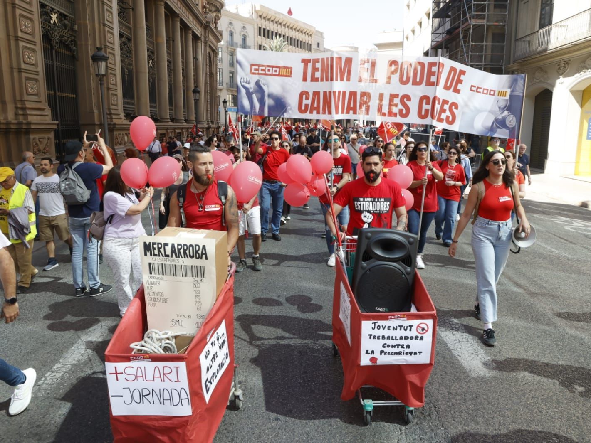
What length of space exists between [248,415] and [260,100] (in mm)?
4360

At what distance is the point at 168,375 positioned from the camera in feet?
8.75

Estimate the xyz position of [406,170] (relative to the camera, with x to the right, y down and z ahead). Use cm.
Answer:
(132, -61, 569)

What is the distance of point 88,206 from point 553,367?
583 centimetres

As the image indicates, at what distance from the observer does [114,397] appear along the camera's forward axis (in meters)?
2.68

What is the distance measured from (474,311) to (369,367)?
288 centimetres

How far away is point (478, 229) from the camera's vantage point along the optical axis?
5.15 m

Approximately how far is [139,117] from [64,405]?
3.39 metres

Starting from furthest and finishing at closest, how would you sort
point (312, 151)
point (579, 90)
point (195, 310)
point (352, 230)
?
point (579, 90)
point (312, 151)
point (352, 230)
point (195, 310)

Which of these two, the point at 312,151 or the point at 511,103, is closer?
the point at 511,103

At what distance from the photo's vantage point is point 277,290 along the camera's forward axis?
649cm

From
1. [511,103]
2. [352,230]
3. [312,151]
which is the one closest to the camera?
[352,230]

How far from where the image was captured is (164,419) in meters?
2.71

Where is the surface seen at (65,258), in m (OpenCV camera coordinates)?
(-4.02, 0.65, 8.31)

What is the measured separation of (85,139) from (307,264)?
3.97 meters

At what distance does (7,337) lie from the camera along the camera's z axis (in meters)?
4.99

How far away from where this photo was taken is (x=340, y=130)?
25.2 meters

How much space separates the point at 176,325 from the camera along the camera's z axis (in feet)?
10.7

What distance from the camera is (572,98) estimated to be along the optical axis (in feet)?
70.8

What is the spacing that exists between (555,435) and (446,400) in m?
0.77

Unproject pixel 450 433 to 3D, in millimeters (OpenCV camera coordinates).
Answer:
(1102, 1512, 3402)

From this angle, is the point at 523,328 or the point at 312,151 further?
the point at 312,151

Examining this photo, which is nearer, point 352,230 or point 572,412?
point 572,412
